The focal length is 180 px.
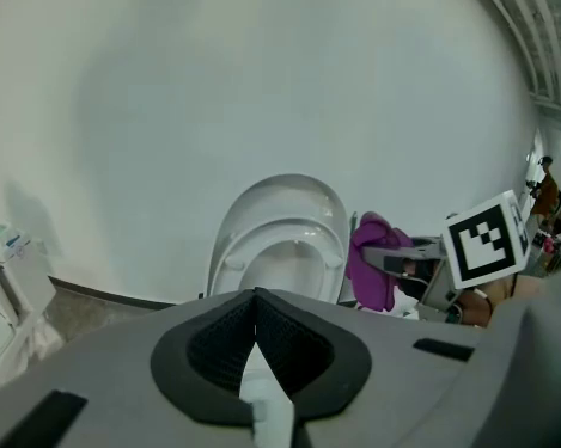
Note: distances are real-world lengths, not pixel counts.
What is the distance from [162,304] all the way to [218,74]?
128.1 centimetres

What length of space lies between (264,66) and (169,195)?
2.132ft

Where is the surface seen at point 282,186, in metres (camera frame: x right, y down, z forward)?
(0.007, -0.092, 0.449)

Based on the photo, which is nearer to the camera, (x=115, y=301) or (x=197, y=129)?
(x=197, y=129)

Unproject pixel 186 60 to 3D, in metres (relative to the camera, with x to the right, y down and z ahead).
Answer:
(-0.323, -0.586, 0.437)

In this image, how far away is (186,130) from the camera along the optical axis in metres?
0.568

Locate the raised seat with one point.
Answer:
[272,247]

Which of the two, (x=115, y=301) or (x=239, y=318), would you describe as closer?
(x=239, y=318)

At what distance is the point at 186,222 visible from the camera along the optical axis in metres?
0.753

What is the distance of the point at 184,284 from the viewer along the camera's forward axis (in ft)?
3.055

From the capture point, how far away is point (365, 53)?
551mm

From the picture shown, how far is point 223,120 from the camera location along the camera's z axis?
58.2 centimetres

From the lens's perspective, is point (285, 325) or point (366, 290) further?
point (366, 290)

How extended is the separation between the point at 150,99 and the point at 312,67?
643 millimetres

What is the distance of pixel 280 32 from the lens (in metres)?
0.459

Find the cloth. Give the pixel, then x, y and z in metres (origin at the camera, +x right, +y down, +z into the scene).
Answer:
[372, 289], at (0.130, 0.094, 0.246)

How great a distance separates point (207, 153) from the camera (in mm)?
631

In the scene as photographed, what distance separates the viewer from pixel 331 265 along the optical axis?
20.28 inches

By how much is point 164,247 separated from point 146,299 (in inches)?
18.59
